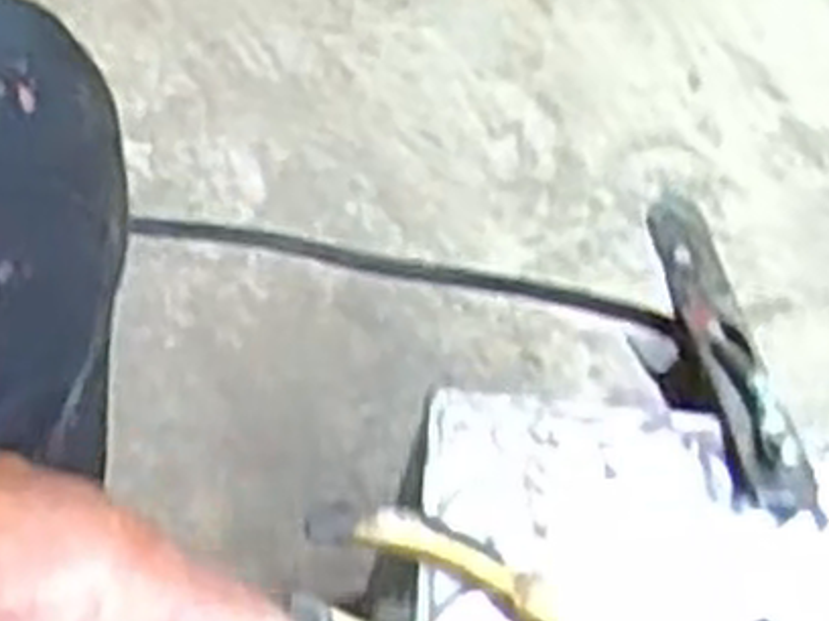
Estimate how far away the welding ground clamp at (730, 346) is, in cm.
60.8
